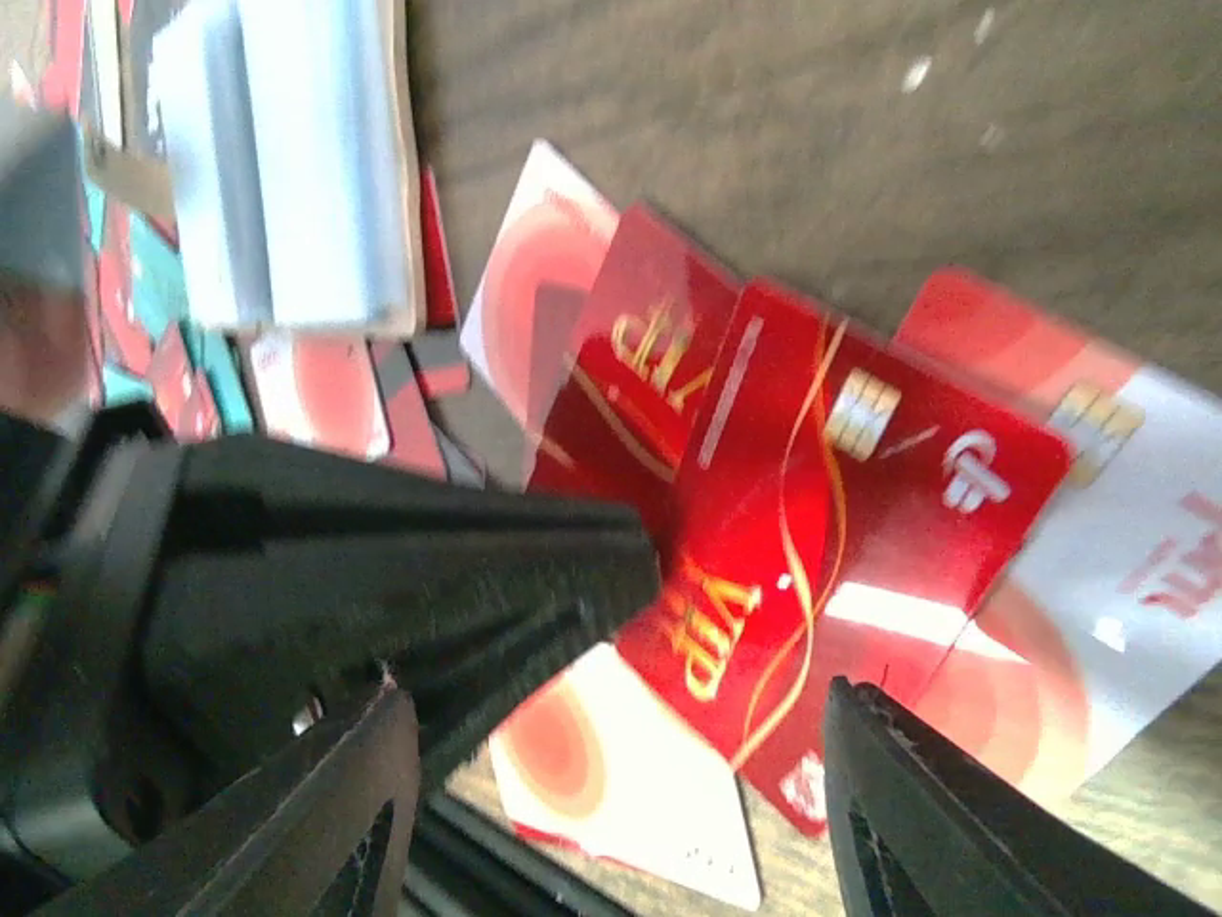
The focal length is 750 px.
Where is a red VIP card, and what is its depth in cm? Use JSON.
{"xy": [860, 495], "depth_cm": 11.4}
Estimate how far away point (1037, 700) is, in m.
0.10
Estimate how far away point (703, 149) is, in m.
0.12
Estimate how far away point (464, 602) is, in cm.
11.5
